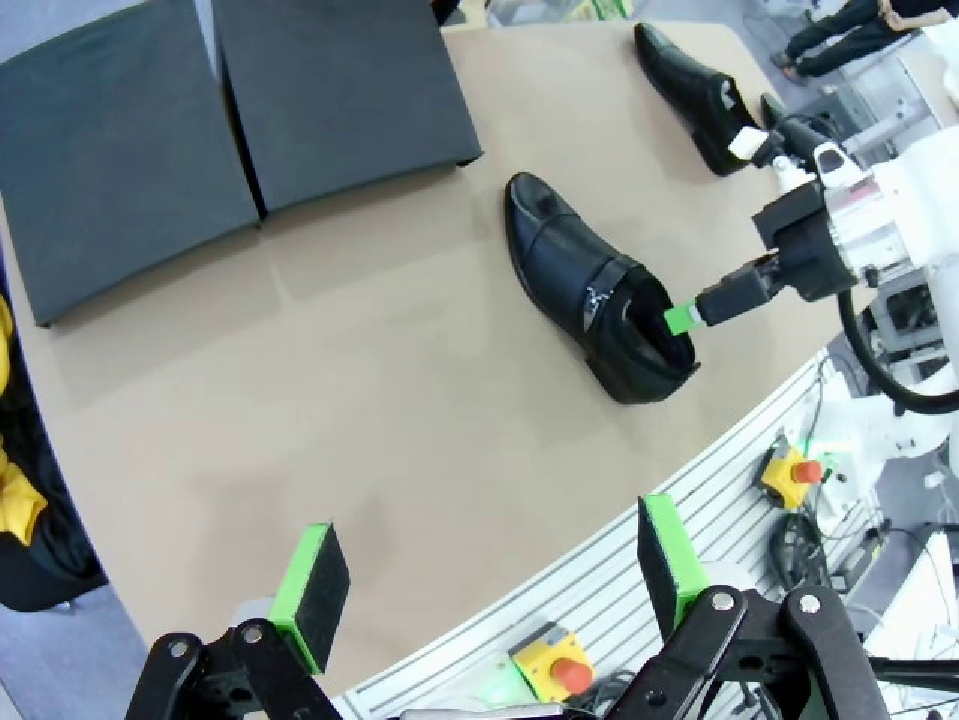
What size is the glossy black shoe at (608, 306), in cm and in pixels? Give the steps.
Real span ≈ 26.6 cm
Edge pixels: (508, 185), (676, 388)
Span in the image = √((676 − 508)² + (388 − 185)²) = 264 px
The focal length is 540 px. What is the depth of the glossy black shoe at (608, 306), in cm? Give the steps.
Distance = focal length × real span ÷ span in the image = 540 × 26.6 ÷ 264 = 54.4 cm
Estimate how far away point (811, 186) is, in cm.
35.3
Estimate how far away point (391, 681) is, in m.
0.543
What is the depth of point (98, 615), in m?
1.018
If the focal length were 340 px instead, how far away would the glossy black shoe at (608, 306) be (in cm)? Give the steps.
Distance = focal length × real span ÷ span in the image = 340 × 26.6 ÷ 264 = 34.3 cm
